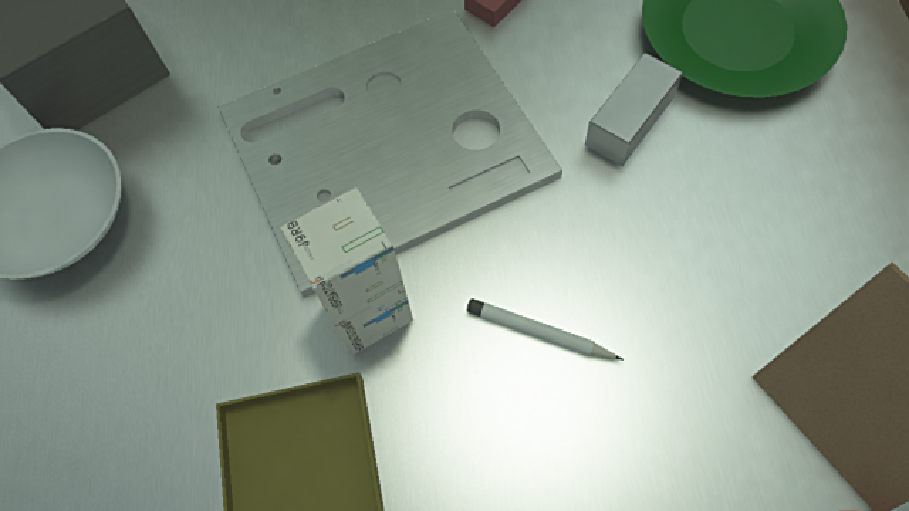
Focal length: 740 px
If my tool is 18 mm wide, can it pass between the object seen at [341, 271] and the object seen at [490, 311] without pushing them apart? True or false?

true

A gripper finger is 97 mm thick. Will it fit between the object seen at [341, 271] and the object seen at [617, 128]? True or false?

true

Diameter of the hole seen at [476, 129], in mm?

37

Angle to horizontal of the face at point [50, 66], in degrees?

90

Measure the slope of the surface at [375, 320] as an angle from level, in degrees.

90

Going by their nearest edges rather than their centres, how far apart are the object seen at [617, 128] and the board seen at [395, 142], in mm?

30

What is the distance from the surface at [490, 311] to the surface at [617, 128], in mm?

162

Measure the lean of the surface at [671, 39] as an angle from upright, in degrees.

69

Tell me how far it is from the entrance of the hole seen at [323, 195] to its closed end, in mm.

5

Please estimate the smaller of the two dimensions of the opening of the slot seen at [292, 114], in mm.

21

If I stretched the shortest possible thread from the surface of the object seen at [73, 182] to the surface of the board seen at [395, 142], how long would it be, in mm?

83

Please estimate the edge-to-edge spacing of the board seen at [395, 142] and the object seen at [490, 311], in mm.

57

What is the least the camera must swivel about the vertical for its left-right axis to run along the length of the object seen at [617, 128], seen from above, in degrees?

53

